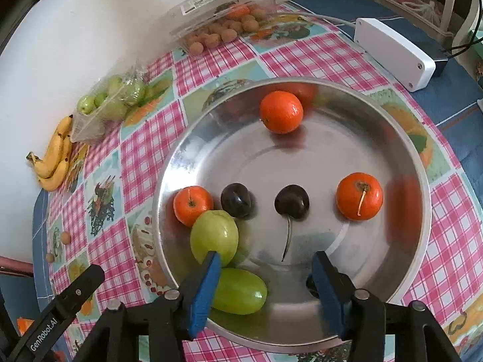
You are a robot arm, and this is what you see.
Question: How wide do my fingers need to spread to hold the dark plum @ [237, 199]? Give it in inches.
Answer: 1.1 inches

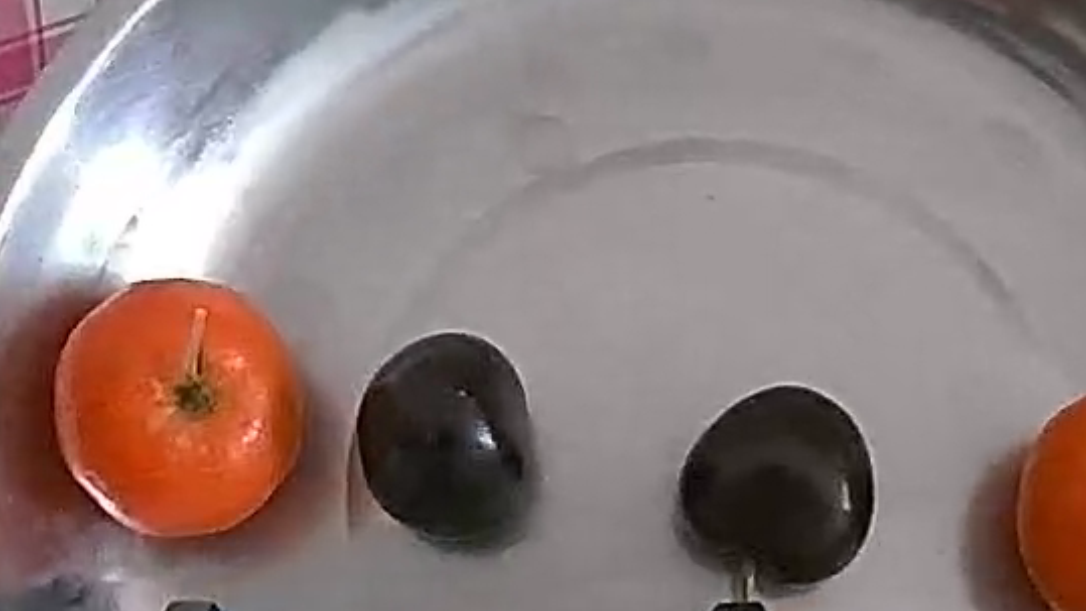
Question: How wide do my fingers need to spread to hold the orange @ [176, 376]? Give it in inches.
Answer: 1.4 inches

